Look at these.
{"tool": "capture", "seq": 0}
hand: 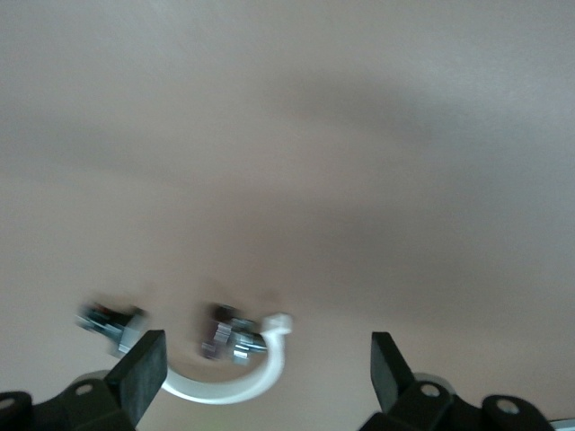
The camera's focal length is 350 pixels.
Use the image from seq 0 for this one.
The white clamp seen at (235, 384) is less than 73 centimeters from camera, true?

yes

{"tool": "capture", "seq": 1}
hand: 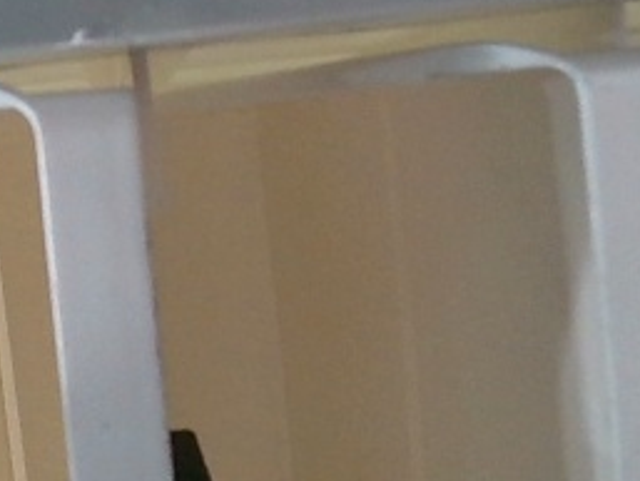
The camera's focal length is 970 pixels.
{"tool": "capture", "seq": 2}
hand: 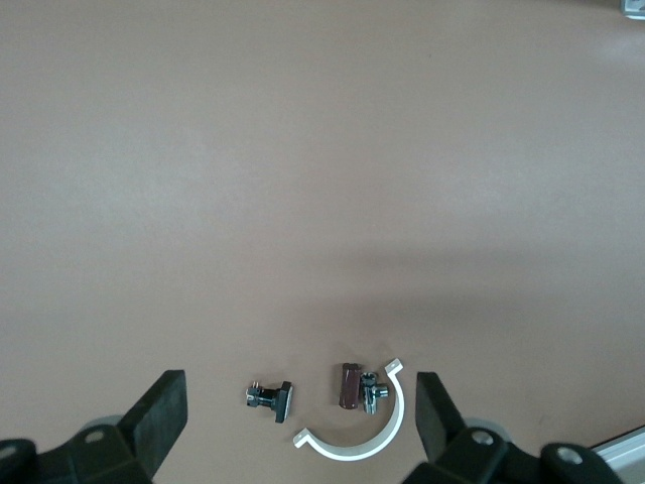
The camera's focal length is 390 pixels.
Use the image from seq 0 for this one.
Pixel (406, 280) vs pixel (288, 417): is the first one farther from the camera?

no

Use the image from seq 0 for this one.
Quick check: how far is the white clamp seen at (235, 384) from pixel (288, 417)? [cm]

10.6

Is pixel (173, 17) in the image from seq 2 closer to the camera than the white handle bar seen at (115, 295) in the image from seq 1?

no

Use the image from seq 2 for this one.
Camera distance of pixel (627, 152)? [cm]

61.7

